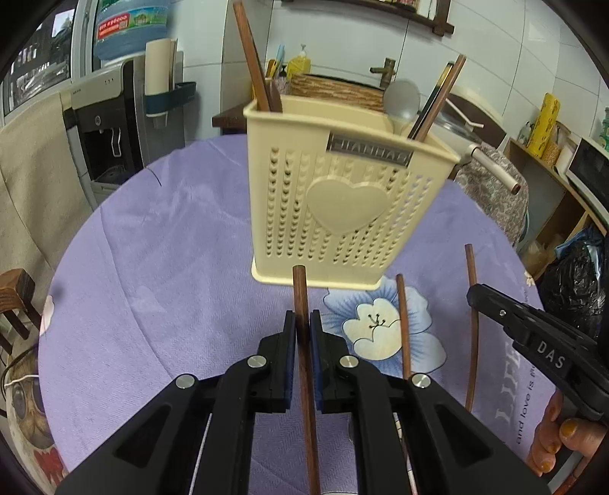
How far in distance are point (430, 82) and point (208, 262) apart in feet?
3.741

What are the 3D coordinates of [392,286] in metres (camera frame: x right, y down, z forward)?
(0.095, 0.032, 0.236)

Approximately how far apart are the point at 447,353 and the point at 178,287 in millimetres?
273

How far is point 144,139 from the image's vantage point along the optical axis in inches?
20.44

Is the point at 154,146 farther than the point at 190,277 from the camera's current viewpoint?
Yes

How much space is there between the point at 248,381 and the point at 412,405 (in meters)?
0.054

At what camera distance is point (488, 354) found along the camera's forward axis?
0.181 metres

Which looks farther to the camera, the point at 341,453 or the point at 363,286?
the point at 363,286

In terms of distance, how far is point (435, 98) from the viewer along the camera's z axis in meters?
0.141

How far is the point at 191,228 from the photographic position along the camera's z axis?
25.1 cm

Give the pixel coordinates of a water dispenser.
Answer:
[103, 126]

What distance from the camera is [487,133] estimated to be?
61.0 centimetres

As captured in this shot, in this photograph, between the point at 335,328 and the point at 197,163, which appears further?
the point at 197,163

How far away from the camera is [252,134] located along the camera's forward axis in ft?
0.379

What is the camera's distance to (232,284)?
0.213 meters

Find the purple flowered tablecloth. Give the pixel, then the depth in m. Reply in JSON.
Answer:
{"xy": [171, 248], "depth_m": 0.228}

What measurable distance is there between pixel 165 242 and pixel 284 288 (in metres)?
0.148

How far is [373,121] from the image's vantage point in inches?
6.50

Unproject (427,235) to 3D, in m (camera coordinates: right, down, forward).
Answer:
(0.177, -0.030, 0.301)

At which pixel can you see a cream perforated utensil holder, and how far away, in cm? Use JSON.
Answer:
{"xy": [327, 198], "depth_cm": 14.8}

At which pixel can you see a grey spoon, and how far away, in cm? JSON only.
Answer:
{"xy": [402, 99], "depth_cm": 14.6}
